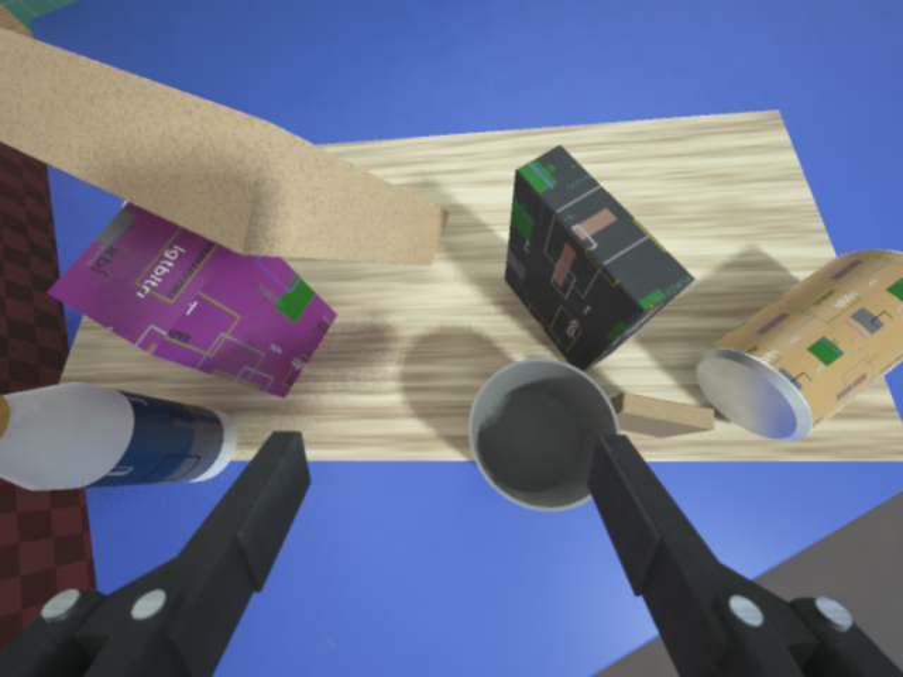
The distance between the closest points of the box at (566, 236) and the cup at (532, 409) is 2cm.
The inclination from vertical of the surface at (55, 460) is 24 degrees.
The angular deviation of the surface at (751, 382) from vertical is 0 degrees.
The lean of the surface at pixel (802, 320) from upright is 55 degrees.
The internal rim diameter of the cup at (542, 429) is 7cm.
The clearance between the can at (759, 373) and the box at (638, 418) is 3cm.
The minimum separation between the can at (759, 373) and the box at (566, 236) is 5cm.
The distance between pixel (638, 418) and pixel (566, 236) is 11cm.
